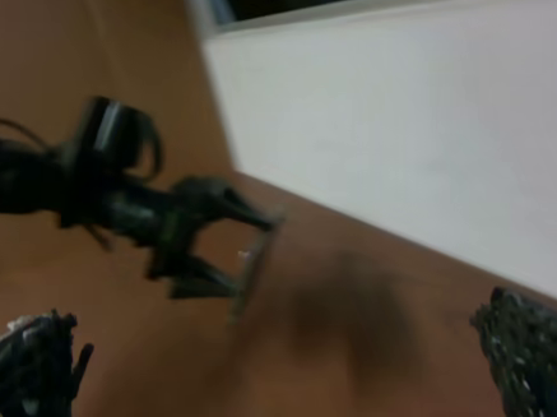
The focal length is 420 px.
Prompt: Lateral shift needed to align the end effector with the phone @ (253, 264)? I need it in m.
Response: left by 0.010

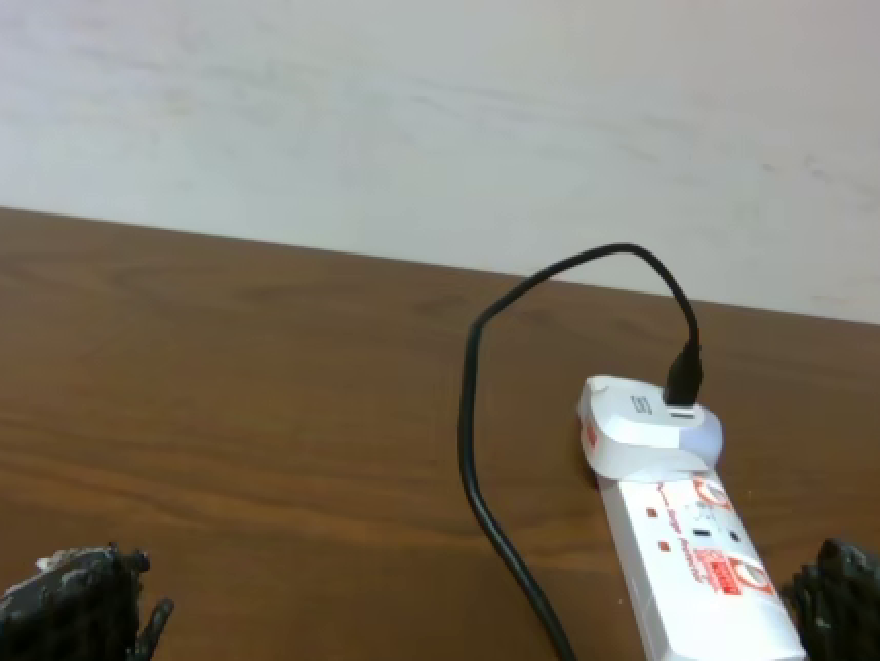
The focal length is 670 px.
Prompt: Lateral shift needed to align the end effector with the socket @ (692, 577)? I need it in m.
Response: right by 0.101

